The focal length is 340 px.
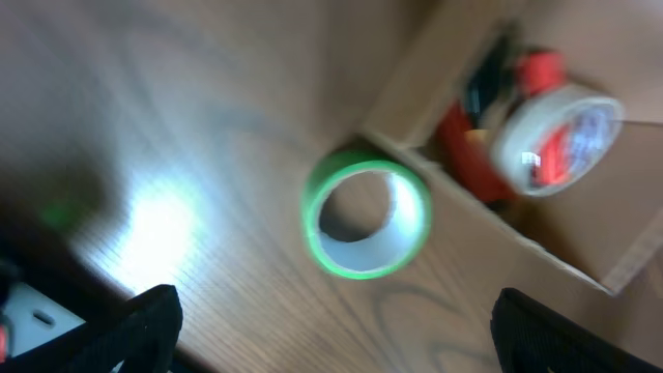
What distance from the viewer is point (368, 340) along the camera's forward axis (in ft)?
1.125

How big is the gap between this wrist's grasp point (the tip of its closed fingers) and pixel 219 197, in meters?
0.187

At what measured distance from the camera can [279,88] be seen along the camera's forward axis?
0.247 metres

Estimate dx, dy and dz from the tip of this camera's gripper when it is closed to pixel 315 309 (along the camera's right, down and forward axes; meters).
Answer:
(-0.017, 0.081, 0.218)

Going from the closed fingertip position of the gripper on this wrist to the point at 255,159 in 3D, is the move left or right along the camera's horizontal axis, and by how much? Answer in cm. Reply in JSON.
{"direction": "left", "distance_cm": 6.0}

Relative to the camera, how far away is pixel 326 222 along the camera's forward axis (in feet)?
0.952

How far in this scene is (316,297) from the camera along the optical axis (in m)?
0.310

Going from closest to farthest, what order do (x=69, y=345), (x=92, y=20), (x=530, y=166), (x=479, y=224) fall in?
(x=69, y=345), (x=92, y=20), (x=530, y=166), (x=479, y=224)

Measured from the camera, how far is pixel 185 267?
26.7cm

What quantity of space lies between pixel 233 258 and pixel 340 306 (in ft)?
0.371

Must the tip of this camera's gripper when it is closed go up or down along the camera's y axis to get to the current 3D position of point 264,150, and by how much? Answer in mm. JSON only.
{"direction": "up", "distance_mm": 61}

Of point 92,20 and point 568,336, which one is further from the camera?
point 92,20

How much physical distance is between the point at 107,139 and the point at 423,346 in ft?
1.168

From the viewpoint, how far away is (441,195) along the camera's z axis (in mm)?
315

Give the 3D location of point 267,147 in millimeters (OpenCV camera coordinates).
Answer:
(-52, -29, 258)

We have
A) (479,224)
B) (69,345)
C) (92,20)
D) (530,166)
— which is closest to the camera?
(69,345)

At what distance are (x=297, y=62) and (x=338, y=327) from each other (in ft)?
0.803

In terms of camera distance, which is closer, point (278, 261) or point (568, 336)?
point (568, 336)

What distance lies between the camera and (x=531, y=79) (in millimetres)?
277

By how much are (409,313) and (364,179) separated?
159mm

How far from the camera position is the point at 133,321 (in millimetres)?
78

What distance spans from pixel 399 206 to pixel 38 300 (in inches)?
10.80

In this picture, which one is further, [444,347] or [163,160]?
[444,347]

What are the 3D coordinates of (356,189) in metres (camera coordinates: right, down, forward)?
(0.019, 0.003, 0.289)

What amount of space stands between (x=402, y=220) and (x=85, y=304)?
25.7cm

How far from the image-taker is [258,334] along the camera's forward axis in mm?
304

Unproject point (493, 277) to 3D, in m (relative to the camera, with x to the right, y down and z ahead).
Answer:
(0.174, 0.100, 0.367)
